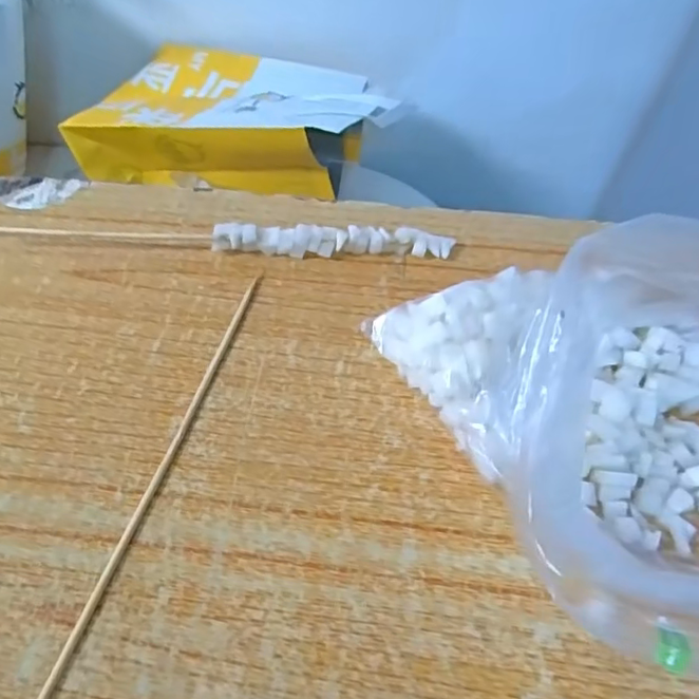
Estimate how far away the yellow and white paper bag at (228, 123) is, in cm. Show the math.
Endpoints: (59, 125), (360, 147)
Real size ≈ 40.5 cm
Size in pixels = √((360 − 59)² + (147 − 125)²) = 302 px
Focal length ≈ 610 px
Depth = focal length × real size ÷ size in pixels = 610 × 40.5 ÷ 302 = 81.8 cm
